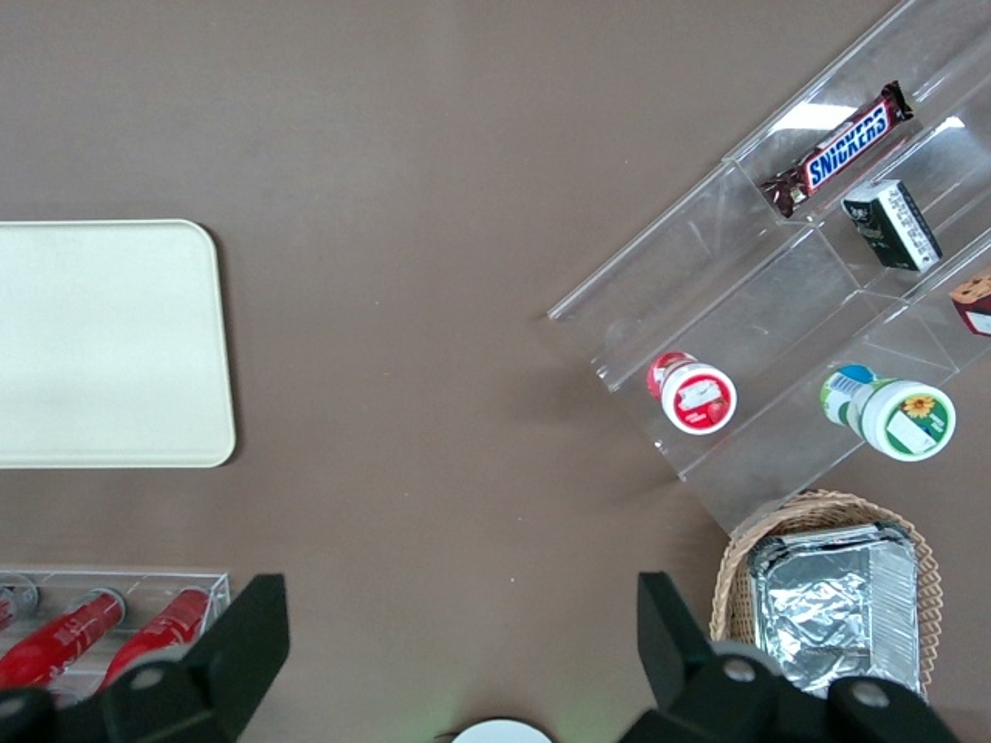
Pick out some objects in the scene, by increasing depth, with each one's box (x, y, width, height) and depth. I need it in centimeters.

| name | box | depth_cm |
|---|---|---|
| white round object | [661, 362, 76, 73] | 42.4 |
| clear plastic bin | [551, 164, 245, 228] | 59.0 |
| wicker basket | [709, 491, 234, 198] | 59.6 |
| clear plastic shelf | [548, 0, 443, 531] | 60.5 |

